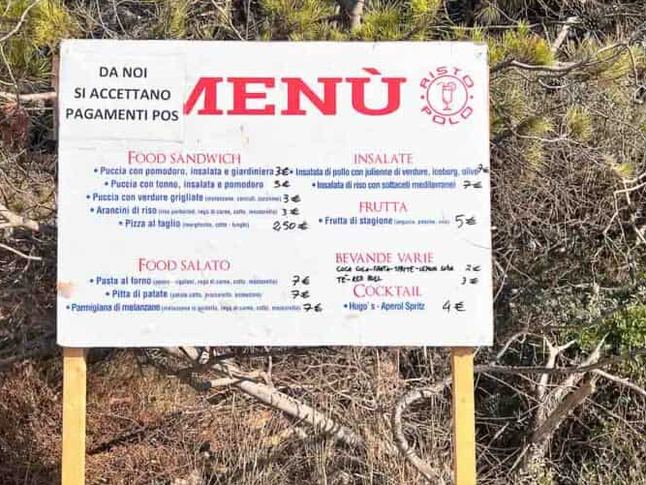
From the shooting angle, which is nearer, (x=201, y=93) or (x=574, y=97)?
(x=201, y=93)

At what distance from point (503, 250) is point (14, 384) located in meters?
2.89

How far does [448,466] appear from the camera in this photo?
3931 mm

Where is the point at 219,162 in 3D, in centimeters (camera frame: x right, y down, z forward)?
(-37, -28, 279)

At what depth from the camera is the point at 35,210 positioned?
4.14 m

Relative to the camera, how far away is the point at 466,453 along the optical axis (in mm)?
2835

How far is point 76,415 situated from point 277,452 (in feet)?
4.74

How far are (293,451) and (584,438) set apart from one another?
1537 mm

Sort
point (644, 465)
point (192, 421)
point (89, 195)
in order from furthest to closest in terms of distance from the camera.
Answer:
point (192, 421) → point (644, 465) → point (89, 195)

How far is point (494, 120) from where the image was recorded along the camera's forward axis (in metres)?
3.82

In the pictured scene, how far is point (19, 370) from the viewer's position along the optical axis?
461 centimetres

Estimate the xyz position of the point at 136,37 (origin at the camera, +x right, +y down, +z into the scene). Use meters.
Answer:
(-0.93, -1.03, 3.92)

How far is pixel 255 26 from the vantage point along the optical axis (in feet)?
13.3

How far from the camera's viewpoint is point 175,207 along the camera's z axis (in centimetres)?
274

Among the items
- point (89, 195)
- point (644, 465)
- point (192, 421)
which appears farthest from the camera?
point (192, 421)

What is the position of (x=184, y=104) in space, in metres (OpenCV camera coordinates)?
(-0.49, -0.49, 2.80)

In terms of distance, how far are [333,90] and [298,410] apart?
64.9 inches

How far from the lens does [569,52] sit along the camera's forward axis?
3.99 meters

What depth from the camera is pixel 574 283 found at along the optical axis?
16.0 ft

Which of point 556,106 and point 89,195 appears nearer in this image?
point 89,195

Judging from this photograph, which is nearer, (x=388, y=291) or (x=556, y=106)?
(x=388, y=291)

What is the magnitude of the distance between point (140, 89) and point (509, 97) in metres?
1.84

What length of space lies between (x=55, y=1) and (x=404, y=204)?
203cm
